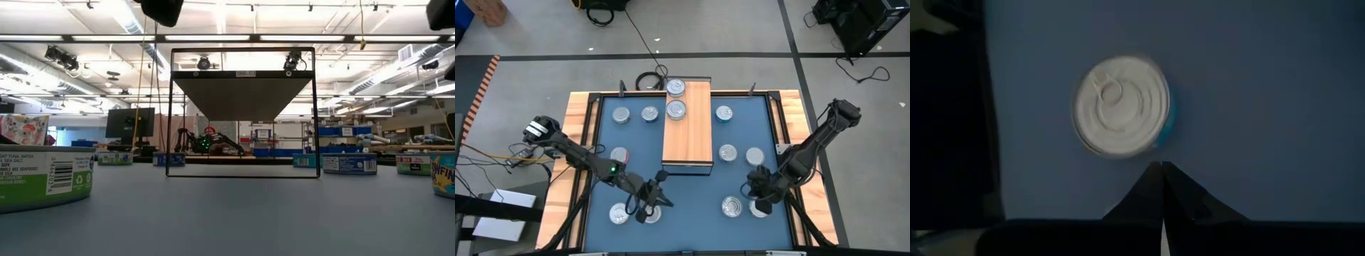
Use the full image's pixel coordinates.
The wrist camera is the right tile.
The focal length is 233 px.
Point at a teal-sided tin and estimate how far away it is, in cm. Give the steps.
Pixel: (1122, 107)
Edge pixels: (1116, 156), (1128, 55)
Apparent size = sqrt((1128 - 1116)^2 + (156 - 55)^2) = 102 px
Real size ≈ 8.2 cm
Distance from the camera = focal length * real size / apparent size = 233 * 8.2 / 102 = 18.7 cm
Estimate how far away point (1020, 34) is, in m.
0.272
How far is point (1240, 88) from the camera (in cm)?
18.6
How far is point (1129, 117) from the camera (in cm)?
18.0
